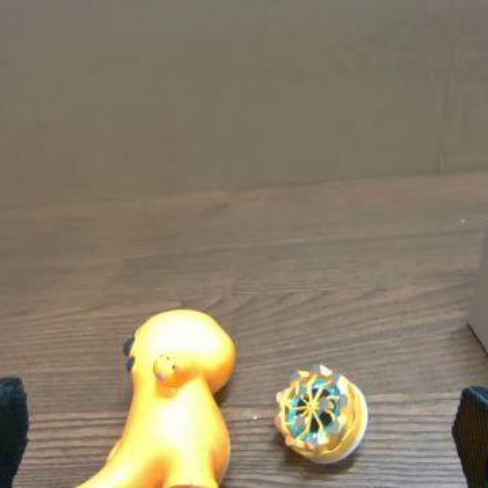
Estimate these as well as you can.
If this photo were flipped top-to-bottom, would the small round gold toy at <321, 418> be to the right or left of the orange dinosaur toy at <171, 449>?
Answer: right
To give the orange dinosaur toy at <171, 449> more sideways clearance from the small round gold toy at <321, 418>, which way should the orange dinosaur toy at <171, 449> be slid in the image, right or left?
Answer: left
